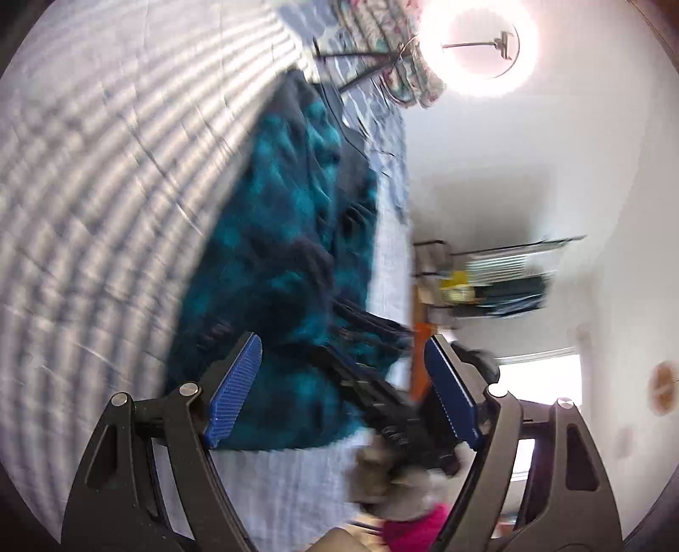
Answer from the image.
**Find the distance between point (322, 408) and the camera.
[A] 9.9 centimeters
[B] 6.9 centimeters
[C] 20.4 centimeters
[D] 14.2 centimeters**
C

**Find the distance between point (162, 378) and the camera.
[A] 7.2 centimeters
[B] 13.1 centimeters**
B

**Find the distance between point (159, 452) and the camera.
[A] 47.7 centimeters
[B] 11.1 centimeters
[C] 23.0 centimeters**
B

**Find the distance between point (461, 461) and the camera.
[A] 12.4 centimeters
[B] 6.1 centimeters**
A

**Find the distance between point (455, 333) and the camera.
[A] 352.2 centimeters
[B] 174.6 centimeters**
A

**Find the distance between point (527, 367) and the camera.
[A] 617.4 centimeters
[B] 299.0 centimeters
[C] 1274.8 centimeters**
B

